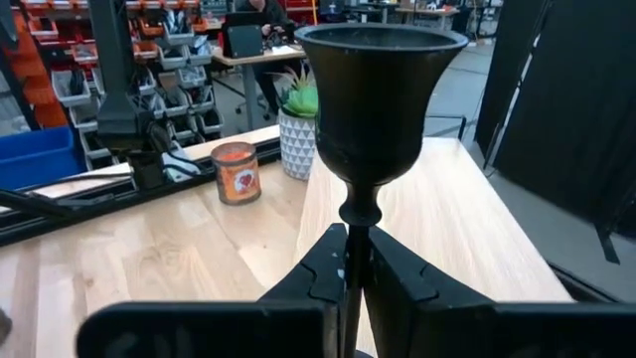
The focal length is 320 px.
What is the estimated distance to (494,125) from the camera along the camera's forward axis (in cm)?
239.2

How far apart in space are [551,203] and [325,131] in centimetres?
244.1

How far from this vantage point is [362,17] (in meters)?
4.61

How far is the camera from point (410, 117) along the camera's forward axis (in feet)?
0.25

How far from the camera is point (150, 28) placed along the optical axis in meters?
1.84

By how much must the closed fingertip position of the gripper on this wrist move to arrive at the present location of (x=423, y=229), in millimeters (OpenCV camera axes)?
(81, 24, 171)

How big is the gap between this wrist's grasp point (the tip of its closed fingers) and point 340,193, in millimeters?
221

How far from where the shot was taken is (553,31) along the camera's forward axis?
71.78 inches

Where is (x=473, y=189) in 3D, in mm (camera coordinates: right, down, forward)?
(162, 9, 335)

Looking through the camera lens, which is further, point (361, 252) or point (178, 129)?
point (178, 129)

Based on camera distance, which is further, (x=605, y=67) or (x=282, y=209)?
(x=605, y=67)

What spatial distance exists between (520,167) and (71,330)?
2.49 meters

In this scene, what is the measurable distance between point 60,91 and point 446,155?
2.15m

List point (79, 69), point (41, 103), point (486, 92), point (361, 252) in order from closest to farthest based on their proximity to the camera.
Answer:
point (361, 252), point (79, 69), point (41, 103), point (486, 92)

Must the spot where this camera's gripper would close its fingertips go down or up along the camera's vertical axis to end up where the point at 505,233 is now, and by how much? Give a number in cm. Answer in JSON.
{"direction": "down", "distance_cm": 2.7}

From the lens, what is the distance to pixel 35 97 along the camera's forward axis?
6.522ft

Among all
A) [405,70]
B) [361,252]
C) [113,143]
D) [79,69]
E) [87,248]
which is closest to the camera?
[405,70]

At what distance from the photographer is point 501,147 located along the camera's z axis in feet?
7.55

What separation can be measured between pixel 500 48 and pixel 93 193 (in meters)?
2.58

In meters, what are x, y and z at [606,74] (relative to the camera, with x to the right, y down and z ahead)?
(1.460, -0.544, 1.612)

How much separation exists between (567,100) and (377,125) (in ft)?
7.47

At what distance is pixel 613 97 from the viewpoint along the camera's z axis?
1.60 meters

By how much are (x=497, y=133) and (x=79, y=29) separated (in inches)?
107.82

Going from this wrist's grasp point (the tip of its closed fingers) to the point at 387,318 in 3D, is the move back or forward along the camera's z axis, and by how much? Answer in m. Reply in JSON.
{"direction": "back", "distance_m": 0.037}

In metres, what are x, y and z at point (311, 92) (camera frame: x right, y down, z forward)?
(-0.015, -0.162, 0.590)

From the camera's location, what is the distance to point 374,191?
0.09 m

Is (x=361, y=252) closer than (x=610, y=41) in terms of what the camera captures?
Yes
